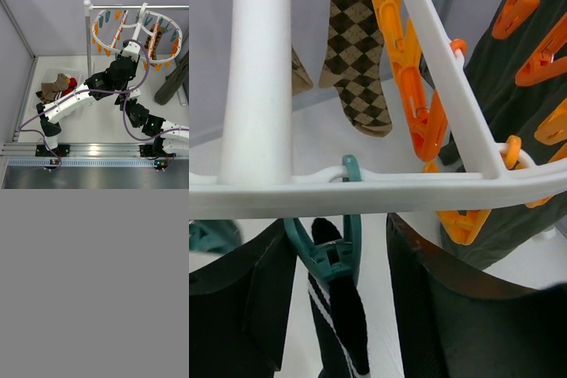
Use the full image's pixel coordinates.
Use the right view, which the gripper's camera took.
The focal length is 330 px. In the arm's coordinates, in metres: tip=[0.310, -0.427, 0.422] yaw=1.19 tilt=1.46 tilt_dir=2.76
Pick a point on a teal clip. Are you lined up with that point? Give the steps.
Teal clip: pixel (331, 257)
Going straight down, the gripper lands at: (329, 341)
Error right in the image ~ -0.003 m
Error up in the image ~ -0.025 m (as if seen from straight overhead; perspective puts the point's pixel above the landing spot)
Image right, in the arm's axes = (cos(yaw), sin(yaw)) = (cos(1.19), sin(1.19)) = (0.372, 0.928)
Image up, in the arm's axes = (-sin(yaw), cos(yaw)) = (-0.928, 0.372)
Move = error right * image right + error up * image up = -0.003 * (0.372, 0.928) + (-0.025) * (-0.928, 0.372) = (0.022, -0.012) m
New position = tip + move = (0.310, -0.427) + (0.022, -0.012) = (0.332, -0.439) m
Length of the move = sqrt(0.022**2 + (-0.012)**2) = 0.025 m
Lined up (within 0.02 m)? 0.025 >= 0.02, so no
